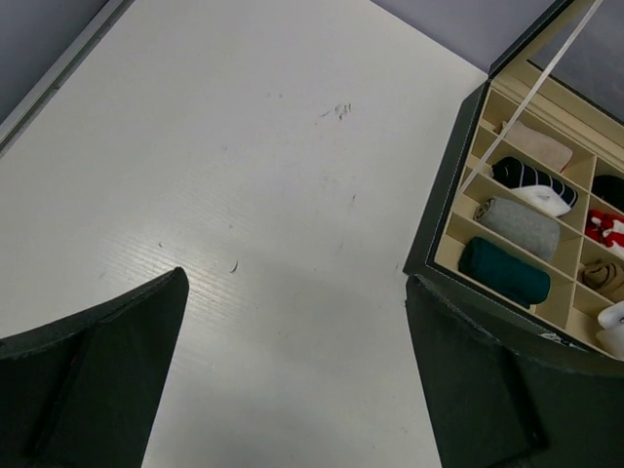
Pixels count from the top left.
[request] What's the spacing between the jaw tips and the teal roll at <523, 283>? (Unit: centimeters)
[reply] 32.1 centimetres.
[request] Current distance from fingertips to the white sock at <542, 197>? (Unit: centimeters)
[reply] 37.7 centimetres.
